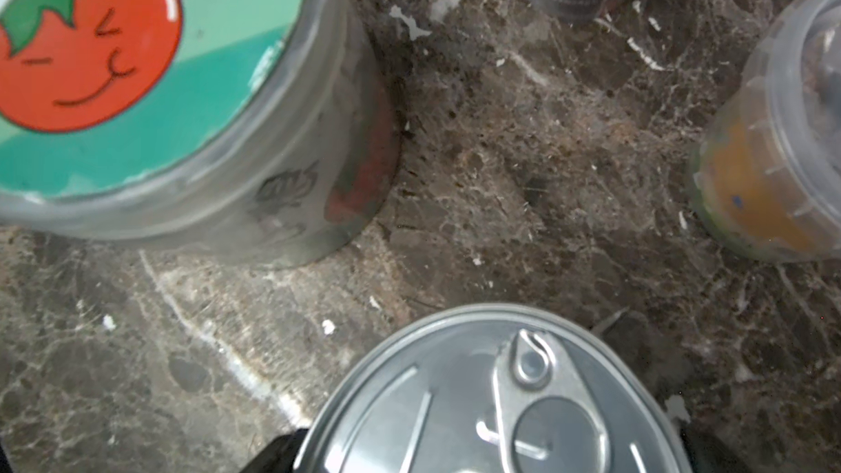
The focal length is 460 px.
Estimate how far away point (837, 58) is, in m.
0.110
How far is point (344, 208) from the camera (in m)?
0.135
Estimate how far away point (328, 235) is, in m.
0.140
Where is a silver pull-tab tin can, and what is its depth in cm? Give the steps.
Location: (491, 449)
Edge pixels: (306, 446), (682, 446)
Size in the image = 682 - 306 = 376 px
Physical size ~ 6.3 cm
Depth = focal length * physical size / size in the image = 460 * 6.3 / 376 = 7.7 cm
